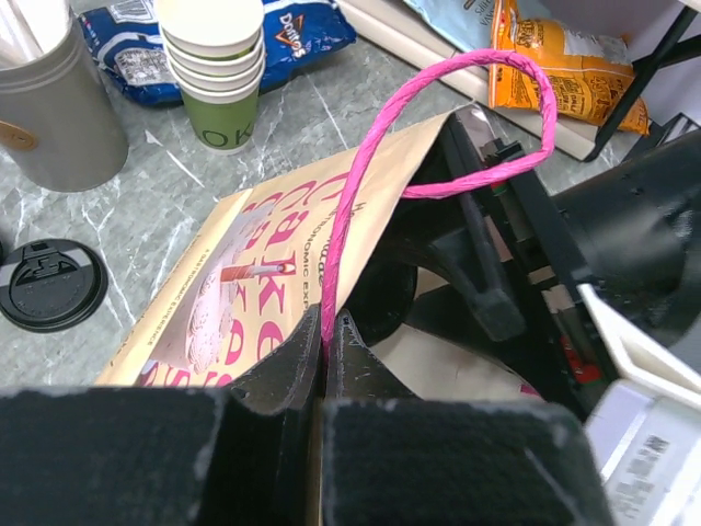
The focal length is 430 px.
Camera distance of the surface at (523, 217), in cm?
16.4 centimetres.

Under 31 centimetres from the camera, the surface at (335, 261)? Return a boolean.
True

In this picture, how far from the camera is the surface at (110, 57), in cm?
45.4 centimetres.

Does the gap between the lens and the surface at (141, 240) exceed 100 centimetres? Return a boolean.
False

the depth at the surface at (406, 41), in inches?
22.8 inches.

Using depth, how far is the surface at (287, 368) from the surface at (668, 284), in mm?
133 millimetres.

